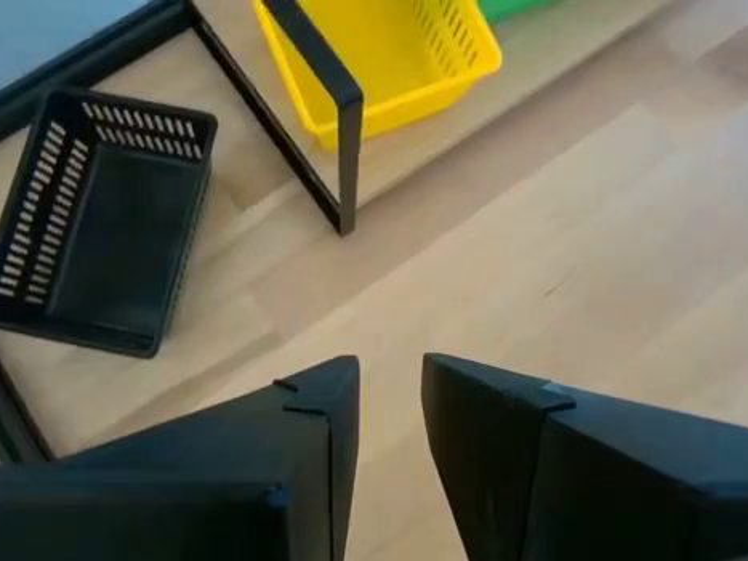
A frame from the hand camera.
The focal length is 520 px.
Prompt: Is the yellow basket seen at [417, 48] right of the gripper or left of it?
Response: right

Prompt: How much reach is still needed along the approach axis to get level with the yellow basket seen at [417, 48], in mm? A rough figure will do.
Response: about 290 mm

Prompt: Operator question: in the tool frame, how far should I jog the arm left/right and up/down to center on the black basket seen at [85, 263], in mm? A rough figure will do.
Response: left 181 mm, down 44 mm

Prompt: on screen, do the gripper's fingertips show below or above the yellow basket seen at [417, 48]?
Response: below

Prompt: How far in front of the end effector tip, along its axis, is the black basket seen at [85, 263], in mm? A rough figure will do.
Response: about 237 mm

